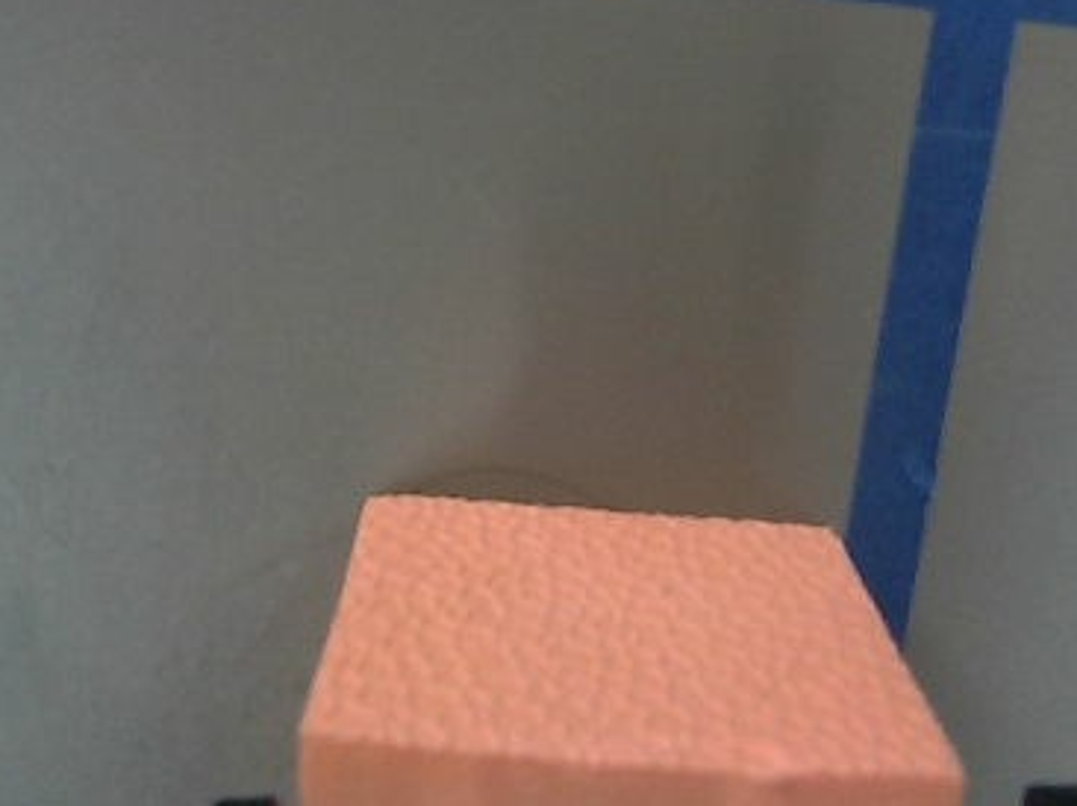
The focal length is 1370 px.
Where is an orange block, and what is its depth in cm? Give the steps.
Location: (634, 780)
Endpoints: (301, 772), (960, 772)
Apparent span = 960 - 301 = 659 px
True span ~ 5.7 cm
Depth = focal length * true span / apparent span = 1370 * 5.7 / 659 = 11.8 cm
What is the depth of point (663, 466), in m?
0.17
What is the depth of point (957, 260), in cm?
16.6
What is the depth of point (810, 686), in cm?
13.1
